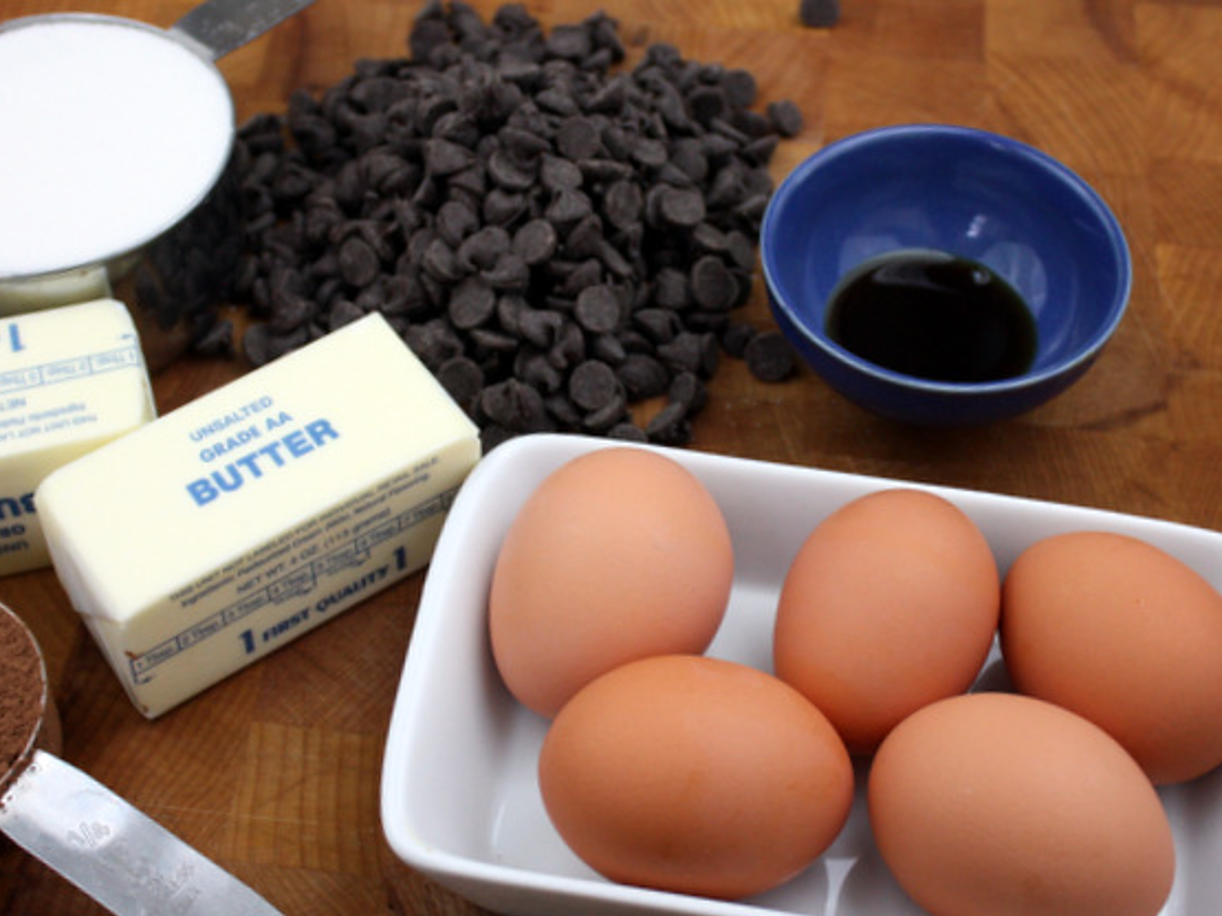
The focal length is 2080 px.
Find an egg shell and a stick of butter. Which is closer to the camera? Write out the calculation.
Egg shell: pixel (694, 778), depth: about 35.3 cm
Stick of butter: pixel (258, 511), depth: about 41.5 cm
Depths: 35.3 < 41.5
Closer: egg shell
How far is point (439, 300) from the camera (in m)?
0.466
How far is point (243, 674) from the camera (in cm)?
43.5
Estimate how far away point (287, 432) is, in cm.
42.7
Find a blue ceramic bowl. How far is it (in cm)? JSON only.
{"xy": [963, 223], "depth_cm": 49.0}
